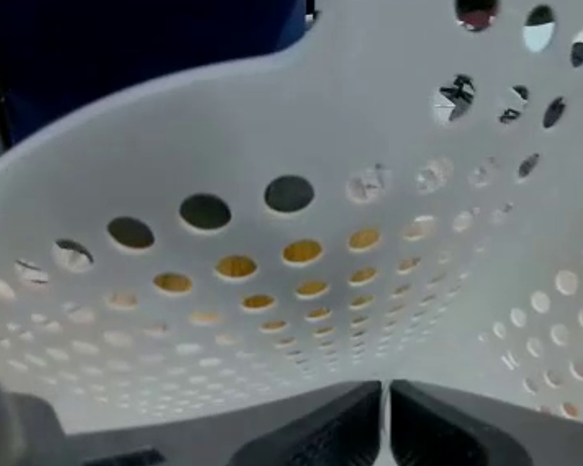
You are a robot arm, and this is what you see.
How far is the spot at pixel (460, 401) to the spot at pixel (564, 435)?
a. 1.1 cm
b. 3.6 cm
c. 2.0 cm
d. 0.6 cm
b
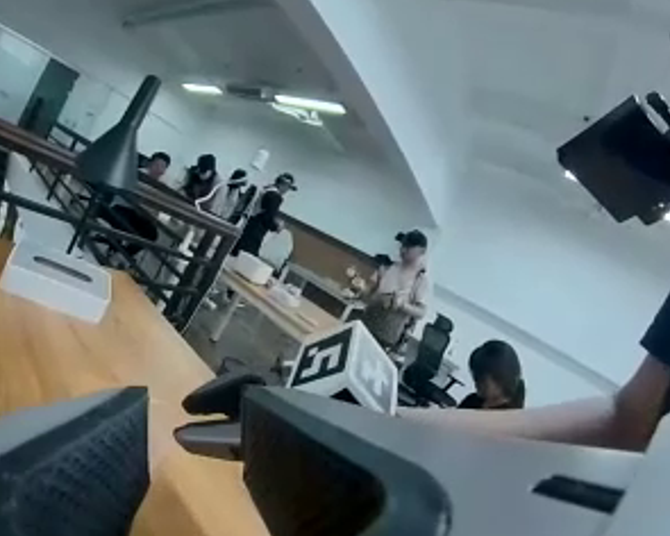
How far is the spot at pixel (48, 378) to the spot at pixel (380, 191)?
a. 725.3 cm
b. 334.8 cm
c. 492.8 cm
c
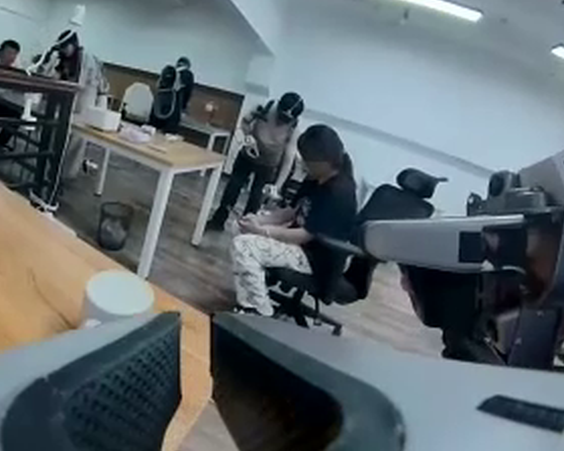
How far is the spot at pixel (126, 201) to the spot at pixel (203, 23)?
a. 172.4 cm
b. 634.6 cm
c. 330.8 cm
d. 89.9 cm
c
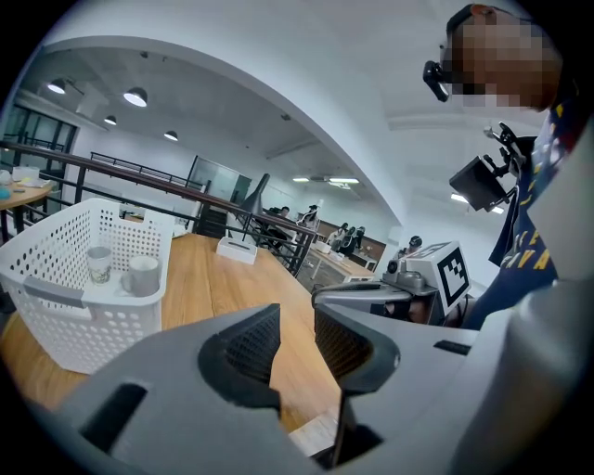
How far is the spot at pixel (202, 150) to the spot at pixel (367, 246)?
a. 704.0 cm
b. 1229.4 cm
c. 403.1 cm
a
